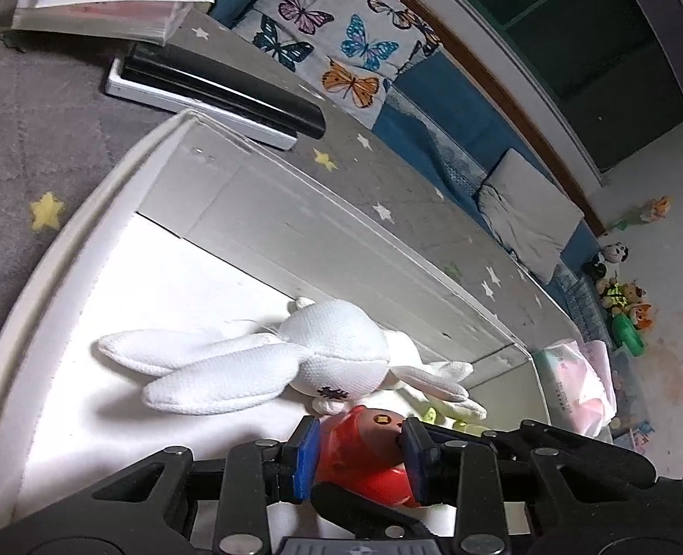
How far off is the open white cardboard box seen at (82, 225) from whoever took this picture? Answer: 9.8 centimetres
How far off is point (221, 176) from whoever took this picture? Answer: 18.1 centimetres
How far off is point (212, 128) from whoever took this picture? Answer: 16.3 centimetres
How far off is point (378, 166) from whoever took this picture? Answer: 44.7 centimetres
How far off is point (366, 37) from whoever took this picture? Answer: 130.2 centimetres
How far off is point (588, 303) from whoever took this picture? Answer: 204.3 centimetres
